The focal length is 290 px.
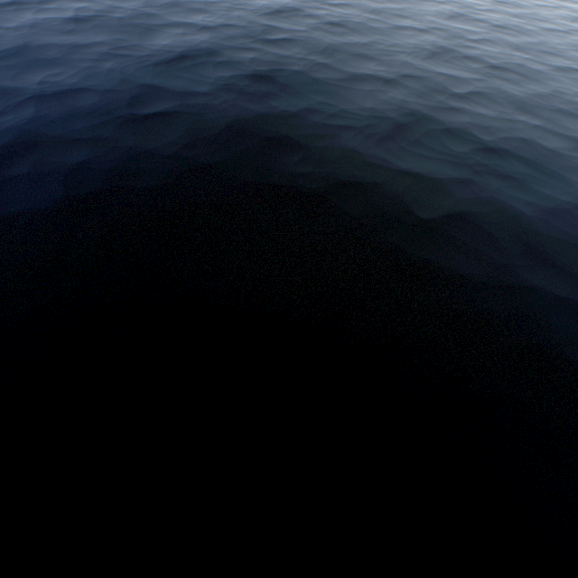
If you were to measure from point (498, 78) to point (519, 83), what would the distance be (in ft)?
7.09

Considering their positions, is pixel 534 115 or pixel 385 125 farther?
pixel 534 115

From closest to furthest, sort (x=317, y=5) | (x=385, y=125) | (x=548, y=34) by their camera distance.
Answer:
(x=385, y=125) < (x=317, y=5) < (x=548, y=34)

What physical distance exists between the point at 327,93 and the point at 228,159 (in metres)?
12.9

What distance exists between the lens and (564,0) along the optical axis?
63.4 metres

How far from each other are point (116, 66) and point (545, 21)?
69.0 m

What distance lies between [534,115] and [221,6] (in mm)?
36868

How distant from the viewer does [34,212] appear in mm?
13703

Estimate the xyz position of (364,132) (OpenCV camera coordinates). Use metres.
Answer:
(5.55, -11.54, 21.28)

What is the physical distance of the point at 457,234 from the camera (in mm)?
15906

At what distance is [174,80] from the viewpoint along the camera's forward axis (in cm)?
2292

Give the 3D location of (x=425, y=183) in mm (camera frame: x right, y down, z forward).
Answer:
(8677, -6673, 18328)

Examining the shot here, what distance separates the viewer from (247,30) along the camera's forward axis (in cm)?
3131

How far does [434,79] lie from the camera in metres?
28.6

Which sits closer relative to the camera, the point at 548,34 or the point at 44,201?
the point at 44,201

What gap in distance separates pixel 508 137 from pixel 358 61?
53.9 feet

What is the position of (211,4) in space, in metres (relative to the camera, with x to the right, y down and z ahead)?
(-9.49, -35.03, 35.53)

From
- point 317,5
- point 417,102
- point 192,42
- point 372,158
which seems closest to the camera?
point 372,158

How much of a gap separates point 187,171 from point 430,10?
5445cm

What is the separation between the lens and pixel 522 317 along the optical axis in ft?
43.0

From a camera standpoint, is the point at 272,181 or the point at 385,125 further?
the point at 385,125

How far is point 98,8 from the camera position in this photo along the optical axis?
3045 cm

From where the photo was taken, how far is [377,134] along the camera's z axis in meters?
21.3
